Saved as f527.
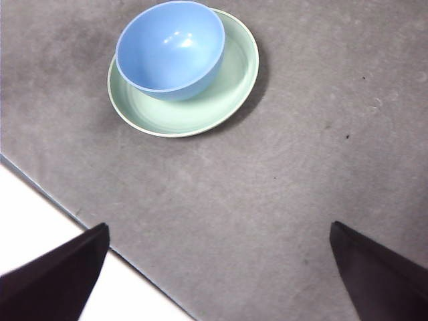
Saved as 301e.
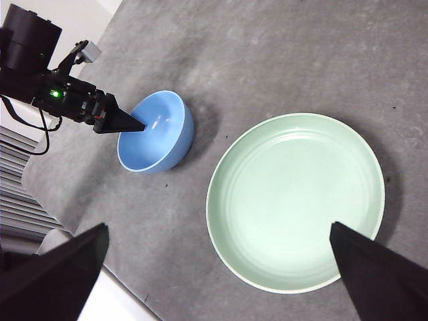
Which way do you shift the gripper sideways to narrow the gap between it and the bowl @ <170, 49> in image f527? left
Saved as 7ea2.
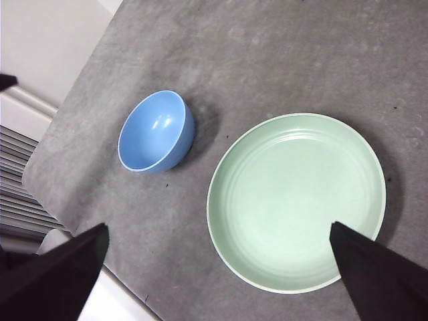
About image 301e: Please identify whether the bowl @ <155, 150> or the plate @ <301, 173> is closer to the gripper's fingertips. plate
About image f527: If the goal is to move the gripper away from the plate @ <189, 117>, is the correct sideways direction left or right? right
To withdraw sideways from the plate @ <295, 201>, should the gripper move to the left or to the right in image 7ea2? left
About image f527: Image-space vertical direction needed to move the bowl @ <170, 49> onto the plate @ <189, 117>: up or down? down
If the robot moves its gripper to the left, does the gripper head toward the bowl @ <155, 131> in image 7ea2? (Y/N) Y.
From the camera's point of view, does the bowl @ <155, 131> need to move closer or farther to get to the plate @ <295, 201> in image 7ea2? closer
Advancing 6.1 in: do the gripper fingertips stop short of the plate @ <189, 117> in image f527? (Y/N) Y.
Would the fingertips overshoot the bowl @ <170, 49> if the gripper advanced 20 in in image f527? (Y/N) Y.
